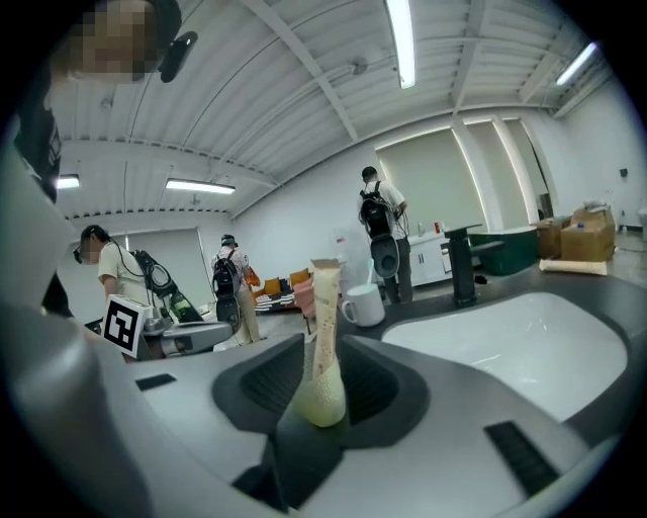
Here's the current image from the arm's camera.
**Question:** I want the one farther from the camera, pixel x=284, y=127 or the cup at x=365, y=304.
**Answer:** pixel x=284, y=127

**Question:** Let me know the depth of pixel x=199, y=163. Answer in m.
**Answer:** 1.64 meters

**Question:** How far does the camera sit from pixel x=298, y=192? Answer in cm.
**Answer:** 315 centimeters

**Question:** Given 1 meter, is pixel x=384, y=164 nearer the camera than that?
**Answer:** no

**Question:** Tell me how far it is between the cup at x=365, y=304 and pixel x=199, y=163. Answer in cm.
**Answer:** 278 centimeters

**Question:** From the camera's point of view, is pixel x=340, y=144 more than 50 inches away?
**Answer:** yes

